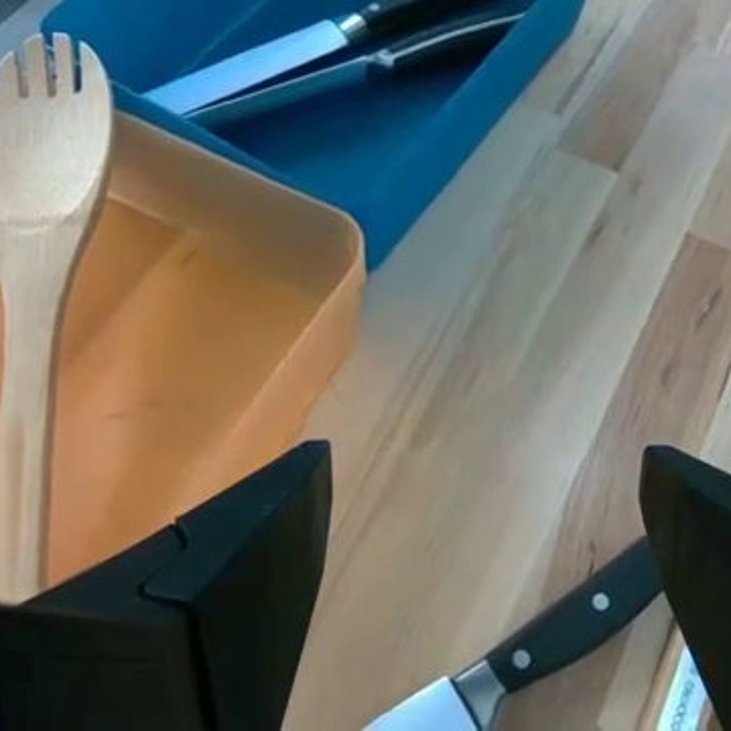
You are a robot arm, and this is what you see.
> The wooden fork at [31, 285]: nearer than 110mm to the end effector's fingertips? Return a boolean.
false
